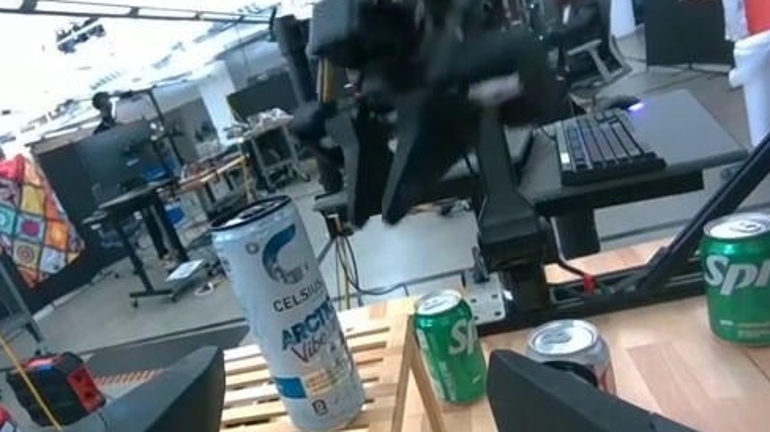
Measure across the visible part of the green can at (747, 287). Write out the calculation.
True size ≈ 12.8 cm
Edge pixels: (740, 215), (753, 344)
Size in the image = sqrt((753 - 740)^2 + (344 - 215)^2) = 130 px
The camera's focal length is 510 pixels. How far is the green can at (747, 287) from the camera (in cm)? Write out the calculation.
Distance = focal length * true size / size in the image = 510 * 12.8 / 130 = 50.2 cm
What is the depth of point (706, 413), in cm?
45.5
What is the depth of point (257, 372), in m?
0.467
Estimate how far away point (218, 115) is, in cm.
536.1
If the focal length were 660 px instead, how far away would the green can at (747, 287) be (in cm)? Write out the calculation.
Distance = focal length * true size / size in the image = 660 * 12.8 / 130 = 65.0 cm
